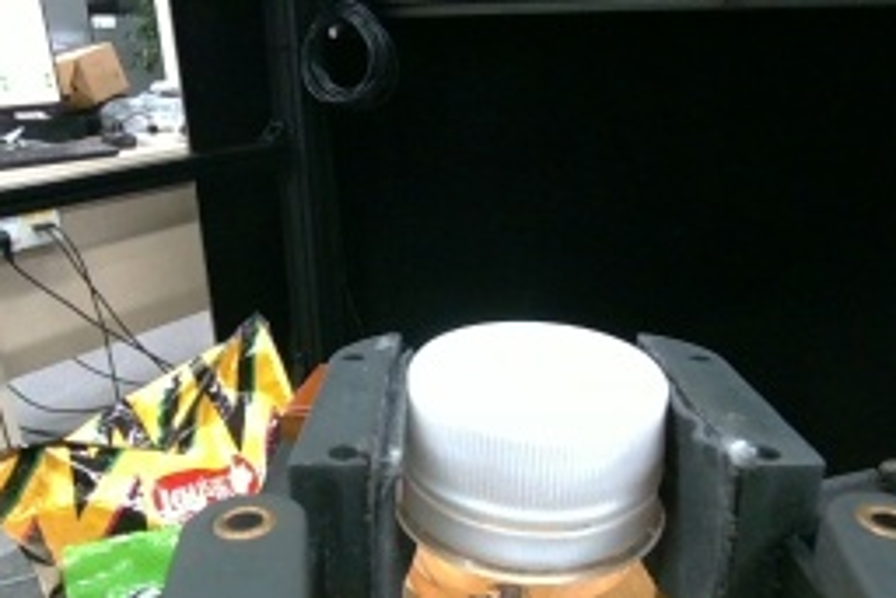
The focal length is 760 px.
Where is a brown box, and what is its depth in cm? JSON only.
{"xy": [89, 71], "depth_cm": 183.2}
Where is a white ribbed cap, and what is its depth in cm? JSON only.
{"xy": [505, 498], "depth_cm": 7.4}
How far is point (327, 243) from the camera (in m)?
1.484
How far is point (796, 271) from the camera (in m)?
1.082
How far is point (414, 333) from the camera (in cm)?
150.4
